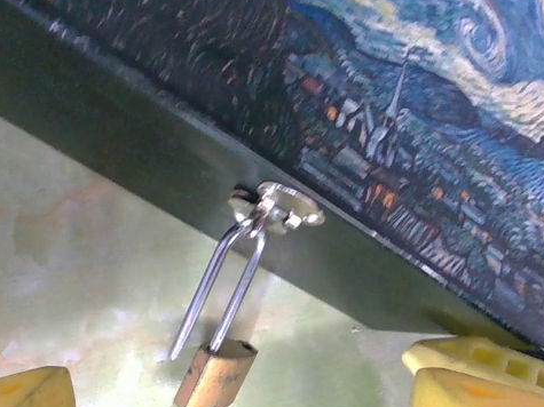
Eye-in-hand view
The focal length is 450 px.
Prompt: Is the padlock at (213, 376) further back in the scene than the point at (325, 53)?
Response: yes

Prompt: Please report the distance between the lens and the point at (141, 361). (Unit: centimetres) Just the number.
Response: 17.6

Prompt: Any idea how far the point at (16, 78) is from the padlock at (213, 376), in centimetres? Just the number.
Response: 12.1

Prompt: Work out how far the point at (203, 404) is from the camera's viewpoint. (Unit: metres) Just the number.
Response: 0.167

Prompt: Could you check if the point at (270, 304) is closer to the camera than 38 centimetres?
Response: yes

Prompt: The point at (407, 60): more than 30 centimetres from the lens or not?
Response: no

